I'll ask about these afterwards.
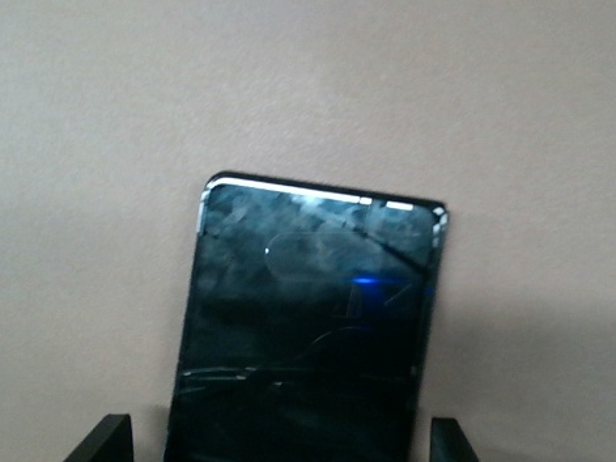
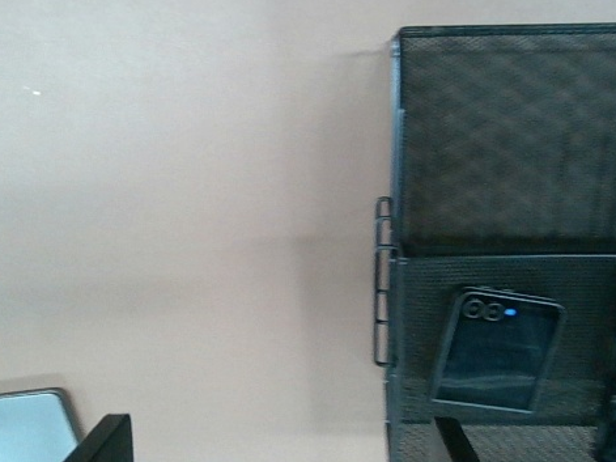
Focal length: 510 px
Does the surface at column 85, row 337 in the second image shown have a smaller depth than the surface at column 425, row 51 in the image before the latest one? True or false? false
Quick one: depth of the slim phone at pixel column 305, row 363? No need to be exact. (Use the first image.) 15 centimeters
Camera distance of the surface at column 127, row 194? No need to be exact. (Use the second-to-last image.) 17 centimeters
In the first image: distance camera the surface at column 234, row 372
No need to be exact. 15 centimeters
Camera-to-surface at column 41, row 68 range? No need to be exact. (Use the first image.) 17 centimeters
